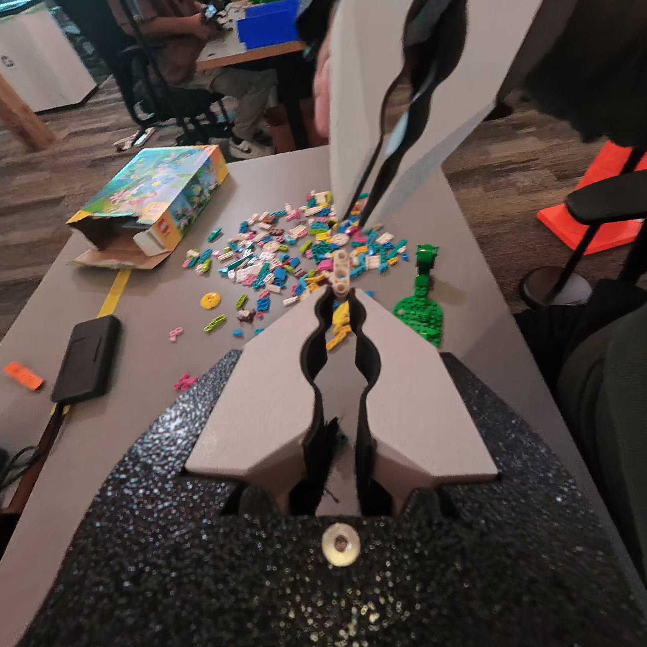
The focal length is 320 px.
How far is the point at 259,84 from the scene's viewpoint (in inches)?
71.08

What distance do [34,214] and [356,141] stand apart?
9.828ft

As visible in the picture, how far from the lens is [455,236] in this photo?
0.488 meters

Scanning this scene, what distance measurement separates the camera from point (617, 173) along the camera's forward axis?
1.078 m

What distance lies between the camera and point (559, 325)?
45.8 cm

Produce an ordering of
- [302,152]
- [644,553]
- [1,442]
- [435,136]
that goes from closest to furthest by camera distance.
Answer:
[435,136] < [644,553] < [1,442] < [302,152]

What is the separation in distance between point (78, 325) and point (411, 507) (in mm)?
574

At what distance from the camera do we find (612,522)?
0.257 m

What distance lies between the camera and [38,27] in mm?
3099

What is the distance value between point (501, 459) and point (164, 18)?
2.223 meters

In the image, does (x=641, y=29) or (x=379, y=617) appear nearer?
(x=379, y=617)

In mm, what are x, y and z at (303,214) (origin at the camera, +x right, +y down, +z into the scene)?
(-34, -199, 586)

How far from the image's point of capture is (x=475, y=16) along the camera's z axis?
0.104 m

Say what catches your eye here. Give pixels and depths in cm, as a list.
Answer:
- green lego build (420, 308): 40.9 cm
- grey table (150, 325): 49.5 cm
- opened lego box (154, 197): 59.3 cm
- chair armrest (641, 193): 45.1 cm

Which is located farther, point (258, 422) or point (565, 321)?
point (565, 321)

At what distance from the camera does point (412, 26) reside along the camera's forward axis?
0.143 meters

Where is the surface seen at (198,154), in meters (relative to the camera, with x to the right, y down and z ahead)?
(-0.254, -0.348, 0.666)

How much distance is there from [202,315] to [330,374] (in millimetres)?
225
